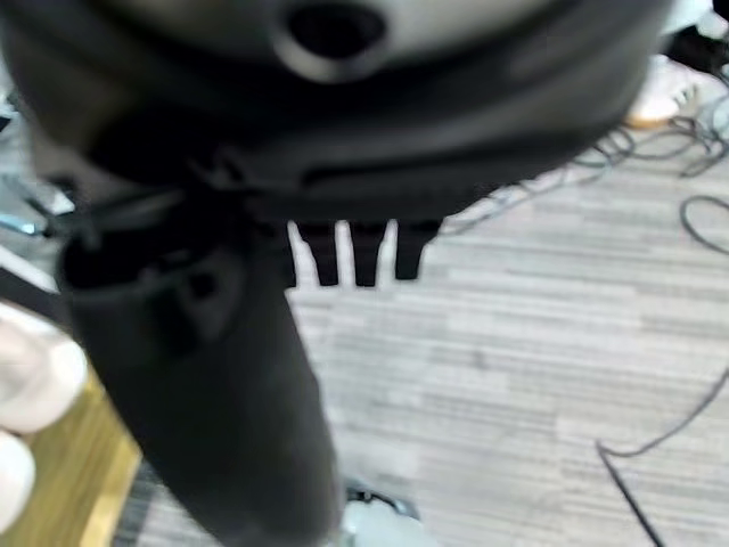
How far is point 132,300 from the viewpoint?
0.06 metres

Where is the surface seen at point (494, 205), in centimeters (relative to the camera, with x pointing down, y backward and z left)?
(-16.3, -72.3, -27.1)

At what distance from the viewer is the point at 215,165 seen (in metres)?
0.06

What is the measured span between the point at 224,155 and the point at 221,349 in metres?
0.04

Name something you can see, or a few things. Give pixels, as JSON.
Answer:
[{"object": "floor", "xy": [513, 377]}]

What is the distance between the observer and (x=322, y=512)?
0.329 ft

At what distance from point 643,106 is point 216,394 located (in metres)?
1.05

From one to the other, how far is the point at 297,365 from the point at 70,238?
5.3 cm

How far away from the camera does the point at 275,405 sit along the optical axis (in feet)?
0.26

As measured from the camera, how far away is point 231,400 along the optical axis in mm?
72

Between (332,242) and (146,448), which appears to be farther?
(332,242)

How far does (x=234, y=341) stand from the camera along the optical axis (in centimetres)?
6.8

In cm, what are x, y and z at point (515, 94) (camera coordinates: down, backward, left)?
(-2.7, -4.9, -2.1)

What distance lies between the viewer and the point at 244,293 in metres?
0.07

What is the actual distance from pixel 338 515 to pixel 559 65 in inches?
4.98

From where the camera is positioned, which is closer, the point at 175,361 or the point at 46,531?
the point at 175,361

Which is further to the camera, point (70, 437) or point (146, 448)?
point (70, 437)

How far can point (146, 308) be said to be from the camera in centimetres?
6.1
